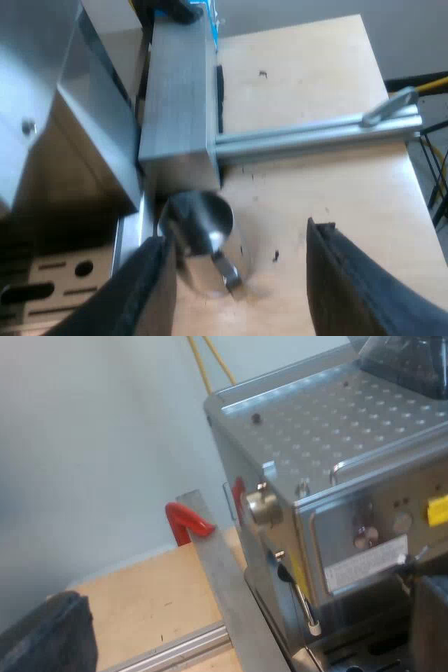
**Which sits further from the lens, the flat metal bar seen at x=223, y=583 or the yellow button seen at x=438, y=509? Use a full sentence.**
Of the yellow button seen at x=438, y=509 and the flat metal bar seen at x=223, y=583, the more remote from the camera is the flat metal bar.

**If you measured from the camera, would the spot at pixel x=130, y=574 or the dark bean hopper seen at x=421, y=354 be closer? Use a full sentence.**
Looking at the spot at pixel x=130, y=574 and the dark bean hopper seen at x=421, y=354, the camera sits closer to the dark bean hopper seen at x=421, y=354.

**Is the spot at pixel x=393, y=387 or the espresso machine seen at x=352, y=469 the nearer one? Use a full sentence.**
Out of the spot at pixel x=393, y=387 and the espresso machine seen at x=352, y=469, closest to the camera is the espresso machine seen at x=352, y=469.

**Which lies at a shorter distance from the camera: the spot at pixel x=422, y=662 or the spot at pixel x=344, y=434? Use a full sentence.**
Between the spot at pixel x=422, y=662 and the spot at pixel x=344, y=434, the one closer to the camera is the spot at pixel x=422, y=662.

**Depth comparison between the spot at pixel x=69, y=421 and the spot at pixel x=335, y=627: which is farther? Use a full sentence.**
In terms of distance to the camera, between the spot at pixel x=69, y=421 and the spot at pixel x=335, y=627 the larger belongs to the spot at pixel x=69, y=421.

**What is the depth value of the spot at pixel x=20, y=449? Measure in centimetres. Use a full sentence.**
The spot at pixel x=20, y=449 lies at roughly 77 cm from the camera.

